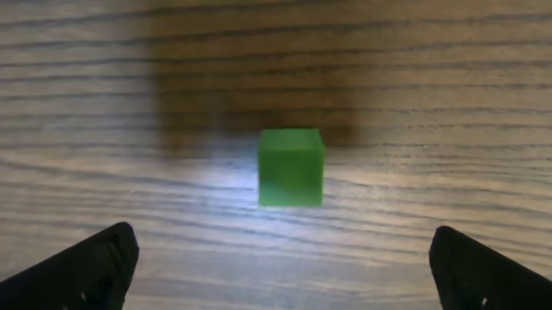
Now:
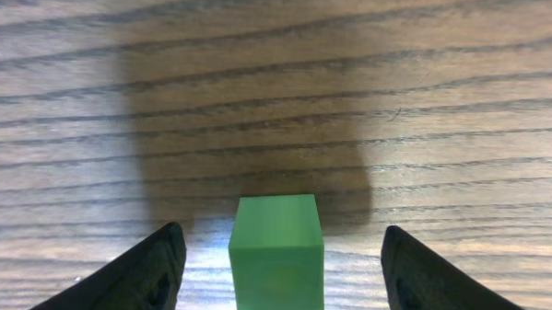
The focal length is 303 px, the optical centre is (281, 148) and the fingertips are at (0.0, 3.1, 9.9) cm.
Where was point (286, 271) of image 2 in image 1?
[295, 170]
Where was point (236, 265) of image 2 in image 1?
[260, 163]
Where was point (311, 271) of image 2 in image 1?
[313, 170]
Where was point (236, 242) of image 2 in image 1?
[264, 146]
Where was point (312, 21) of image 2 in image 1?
out of view
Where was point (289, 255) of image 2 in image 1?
[298, 156]
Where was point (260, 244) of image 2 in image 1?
[280, 147]
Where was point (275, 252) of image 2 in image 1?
[288, 154]
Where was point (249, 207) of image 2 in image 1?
[270, 133]
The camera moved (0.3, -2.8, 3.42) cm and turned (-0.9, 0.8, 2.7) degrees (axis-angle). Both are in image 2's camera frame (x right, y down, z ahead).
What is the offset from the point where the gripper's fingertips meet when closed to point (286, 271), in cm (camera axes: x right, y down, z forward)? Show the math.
In image 1: (295, 170)
Lens distortion: small
Corrected for the turn = (295, 170) rotated by (0.9, -0.8, -2.7) degrees = (292, 165)
Shift in y = 165 - 271 = -106 px
Pixels from centre = 165 - 148 = 17 px
Depth = (focal length * move down - pixels from centre * move ahead) / shift = (303 * (-2.8) - 17 * 3.42) / (-106) = (-848.4 - 58.14) / (-106) = -906.54 / (-106) = 8.6 cm
Right of the camera = (x - centre x) * depth / focal length = (286 - 281) * 8.6 / 303 = 0.1 cm
Down from the camera = (y - centre y) * depth / focal length = (271 - 148) * 8.6 / 303 = 3.5 cm
From the fingertips = (right, down, depth) - fingertips = (0.1, 3.5, 8.6) - (0.0, 3.1, 9.9) = (0.1, 0.4, -1.3) cm
Is that point where the fingertips would close? yes
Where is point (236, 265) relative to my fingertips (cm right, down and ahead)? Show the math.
In image 1: (260, 163)
Lens distortion: small
Corrected for the turn = (260, 163) rotated by (0.9, -0.8, -2.7) degrees = (256, 159)
Shift in y = 159 - 265 = -106 px
Pixels from centre = 159 - 148 = 11 px
Depth = (focal length * move down - pixels from centre * move ahead) / shift = (303 * (-2.8) - 11 * 3.42) / (-106) = (-848.4 - 37.62) / (-106) = -886.02 / (-106) = 8.4 cm
Right of the camera = (x - centre x) * depth / focal length = (236 - 281) * 8.4 / 303 = -1.2 cm
Down from the camera = (y - centre y) * depth / focal length = (265 - 148) * 8.4 / 303 = 3.2 cm
From the fingertips = (right, down, depth) - fingertips = (-1.2, 3.2, 8.4) - (0.0, 3.1, 9.9) = (-1.2, 0.1, -1.5) cm
Is that point where the fingertips would close? yes
